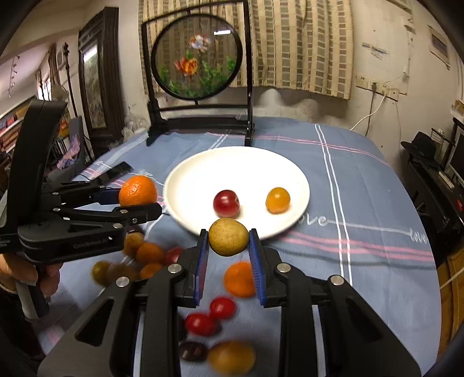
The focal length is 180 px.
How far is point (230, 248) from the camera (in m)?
0.110
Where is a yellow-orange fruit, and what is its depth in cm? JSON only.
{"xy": [277, 200], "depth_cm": 26.6}
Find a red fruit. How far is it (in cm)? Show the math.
Location: (226, 204)
Edges: (213, 204), (239, 204)
Size in pixels = 239 - 213 = 26 px
Physical size ≈ 4.1 cm
Depth = focal length · physical size / size in pixels = 180 · 4.1 / 26 = 28.4 cm
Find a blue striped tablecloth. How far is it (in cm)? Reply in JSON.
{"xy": [362, 203], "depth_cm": 26.8}
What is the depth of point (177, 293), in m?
0.065
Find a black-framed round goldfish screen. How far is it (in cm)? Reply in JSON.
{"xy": [197, 55], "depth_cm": 41.2}
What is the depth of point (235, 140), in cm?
52.6
